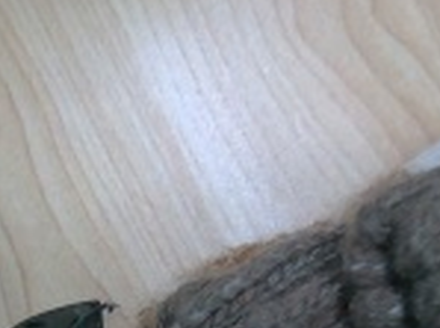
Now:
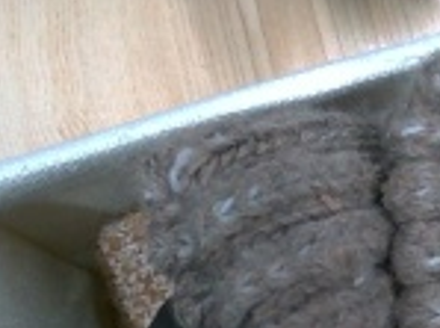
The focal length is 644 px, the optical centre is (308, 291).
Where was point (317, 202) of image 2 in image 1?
moved
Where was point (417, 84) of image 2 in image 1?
moved
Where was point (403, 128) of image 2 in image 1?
moved
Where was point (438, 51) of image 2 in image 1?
moved
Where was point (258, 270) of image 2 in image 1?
moved
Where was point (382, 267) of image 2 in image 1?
moved
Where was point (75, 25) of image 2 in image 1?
out of view
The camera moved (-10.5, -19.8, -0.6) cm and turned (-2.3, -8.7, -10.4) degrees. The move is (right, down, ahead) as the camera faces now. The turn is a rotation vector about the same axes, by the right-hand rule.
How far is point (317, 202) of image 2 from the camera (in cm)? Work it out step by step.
Same point in image 1: it moved, so can't triangulate
Depth: about 7.9 cm
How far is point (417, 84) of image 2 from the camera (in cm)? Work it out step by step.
Same point in image 1: it moved, so can't triangulate
Depth: about 8.2 cm
